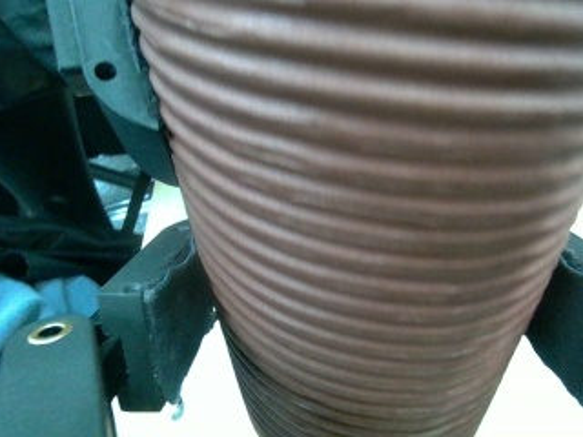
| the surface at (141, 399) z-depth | 7.0 centimetres |
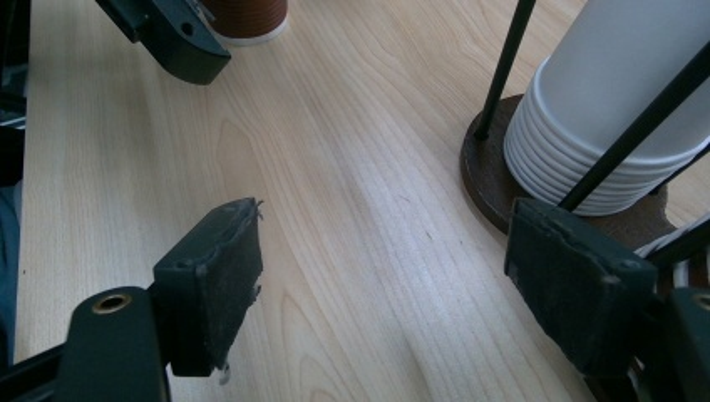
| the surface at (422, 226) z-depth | 19.8 centimetres |
